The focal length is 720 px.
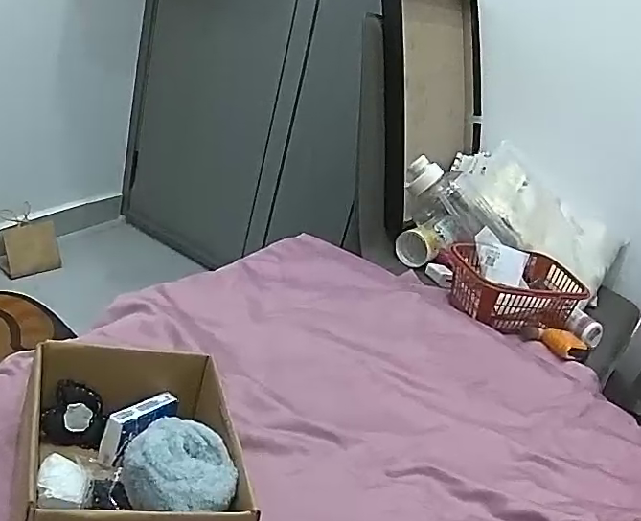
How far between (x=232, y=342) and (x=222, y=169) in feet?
3.376

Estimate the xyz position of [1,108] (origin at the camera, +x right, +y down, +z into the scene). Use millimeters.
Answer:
(-689, -364, 1458)

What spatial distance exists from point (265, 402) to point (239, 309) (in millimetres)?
164

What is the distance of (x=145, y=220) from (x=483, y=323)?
1201 millimetres

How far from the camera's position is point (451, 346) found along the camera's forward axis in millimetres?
844

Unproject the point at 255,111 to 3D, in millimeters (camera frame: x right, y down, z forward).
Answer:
(-139, -344, 1616)

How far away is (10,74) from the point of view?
1.438 metres

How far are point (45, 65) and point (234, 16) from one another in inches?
17.48

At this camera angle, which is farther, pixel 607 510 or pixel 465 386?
pixel 465 386

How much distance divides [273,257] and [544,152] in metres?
0.631

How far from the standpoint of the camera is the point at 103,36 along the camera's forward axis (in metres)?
1.624

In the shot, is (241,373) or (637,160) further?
(637,160)

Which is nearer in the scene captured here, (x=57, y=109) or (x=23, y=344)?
(x=23, y=344)

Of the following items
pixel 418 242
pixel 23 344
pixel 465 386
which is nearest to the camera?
pixel 465 386

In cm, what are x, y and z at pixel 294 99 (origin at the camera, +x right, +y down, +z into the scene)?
(-4.6, -35.7, 155.3)

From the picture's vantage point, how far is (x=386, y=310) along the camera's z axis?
2.886 ft

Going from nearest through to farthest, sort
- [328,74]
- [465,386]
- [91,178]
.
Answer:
[465,386], [328,74], [91,178]

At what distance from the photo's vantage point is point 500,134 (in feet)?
4.341

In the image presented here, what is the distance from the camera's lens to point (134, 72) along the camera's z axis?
175.7cm

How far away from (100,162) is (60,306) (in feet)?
1.534

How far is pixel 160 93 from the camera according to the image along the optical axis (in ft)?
5.782

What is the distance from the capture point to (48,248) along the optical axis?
1602mm

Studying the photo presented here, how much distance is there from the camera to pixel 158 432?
18.12 inches
